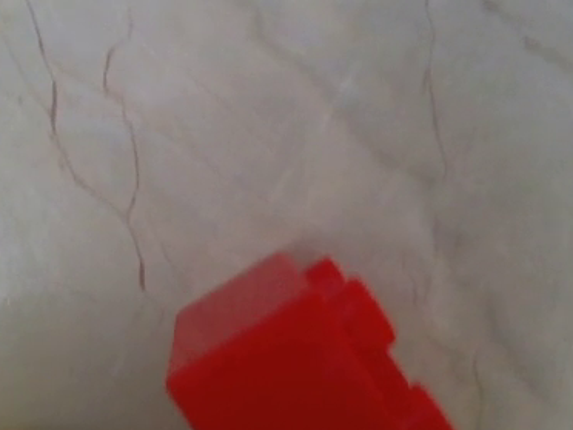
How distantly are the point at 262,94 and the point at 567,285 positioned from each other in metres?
0.058

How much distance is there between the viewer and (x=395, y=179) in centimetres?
9.6

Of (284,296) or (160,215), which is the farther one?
(160,215)

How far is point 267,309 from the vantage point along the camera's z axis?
0.067 m

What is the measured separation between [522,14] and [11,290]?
0.089 meters

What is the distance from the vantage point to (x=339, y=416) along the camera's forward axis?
0.066 meters

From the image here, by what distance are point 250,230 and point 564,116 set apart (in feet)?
0.171

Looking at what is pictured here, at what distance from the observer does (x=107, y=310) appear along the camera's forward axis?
0.299ft

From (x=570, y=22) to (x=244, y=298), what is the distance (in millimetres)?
66

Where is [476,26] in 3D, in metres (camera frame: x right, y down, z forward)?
(0.029, -0.028, 0.095)

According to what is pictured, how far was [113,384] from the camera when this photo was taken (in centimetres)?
9.2

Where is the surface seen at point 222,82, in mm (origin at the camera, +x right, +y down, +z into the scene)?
(-10, -20, 91)

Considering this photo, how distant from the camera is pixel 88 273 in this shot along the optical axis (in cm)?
9.0

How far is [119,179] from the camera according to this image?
0.295 ft

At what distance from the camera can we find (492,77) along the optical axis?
3.79 inches

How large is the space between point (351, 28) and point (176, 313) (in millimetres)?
51

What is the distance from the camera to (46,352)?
0.297 ft

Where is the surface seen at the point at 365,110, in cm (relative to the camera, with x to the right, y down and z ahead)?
(1.2, -1.6, 9.4)
